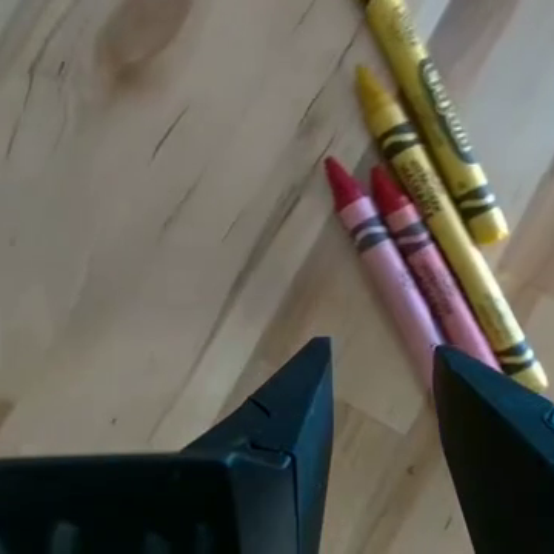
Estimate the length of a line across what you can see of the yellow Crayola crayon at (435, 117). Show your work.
True size: about 1.0 cm
Endpoints: (420, 125), (455, 109)
Size in the image = sqrt((455 - 420)^2 + (125 - 109)^2) = 38 px
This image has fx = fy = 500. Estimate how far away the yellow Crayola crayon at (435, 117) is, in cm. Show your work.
Distance from the camera = focal length * true size / size in the image = 500 * 1.0 / 38 = 13.2 cm
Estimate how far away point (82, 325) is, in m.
0.124
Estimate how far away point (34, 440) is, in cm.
12.2
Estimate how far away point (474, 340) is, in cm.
12.7
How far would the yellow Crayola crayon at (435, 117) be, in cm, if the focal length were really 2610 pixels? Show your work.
Distance from the camera = focal length * true size / size in the image = 2610 * 1.0 / 38 = 68.7 cm
